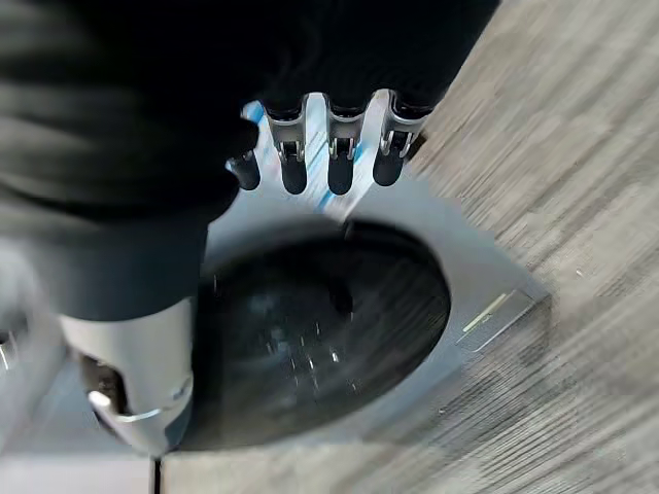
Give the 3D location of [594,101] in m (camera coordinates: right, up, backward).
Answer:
(0.541, 0.313, -0.626)

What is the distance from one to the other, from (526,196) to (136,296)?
770 mm

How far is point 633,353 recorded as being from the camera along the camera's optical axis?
488mm

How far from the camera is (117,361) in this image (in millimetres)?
108

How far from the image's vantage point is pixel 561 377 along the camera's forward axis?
54.8 cm

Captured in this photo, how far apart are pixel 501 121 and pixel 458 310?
54.0 centimetres

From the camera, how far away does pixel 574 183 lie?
0.612 metres

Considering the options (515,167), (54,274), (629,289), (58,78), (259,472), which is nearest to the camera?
(58,78)

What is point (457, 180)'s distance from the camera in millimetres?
797

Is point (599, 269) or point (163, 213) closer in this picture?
point (163, 213)

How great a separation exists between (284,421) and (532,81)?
86.5 cm

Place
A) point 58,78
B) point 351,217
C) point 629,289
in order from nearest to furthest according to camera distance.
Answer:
point 58,78 → point 351,217 → point 629,289

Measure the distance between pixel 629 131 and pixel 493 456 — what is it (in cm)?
62.6

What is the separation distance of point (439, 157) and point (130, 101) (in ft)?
3.023

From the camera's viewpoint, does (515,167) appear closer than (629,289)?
No

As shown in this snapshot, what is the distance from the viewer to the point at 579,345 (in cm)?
54.2

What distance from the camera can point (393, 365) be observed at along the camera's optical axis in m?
0.477

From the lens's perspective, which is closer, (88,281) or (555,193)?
(88,281)

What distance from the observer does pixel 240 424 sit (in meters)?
0.444

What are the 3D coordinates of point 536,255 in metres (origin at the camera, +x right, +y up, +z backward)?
(0.425, 0.015, -0.625)

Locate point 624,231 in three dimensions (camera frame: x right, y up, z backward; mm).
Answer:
(513, 54, -538)

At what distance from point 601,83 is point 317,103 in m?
0.719

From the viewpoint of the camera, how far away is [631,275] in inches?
20.30
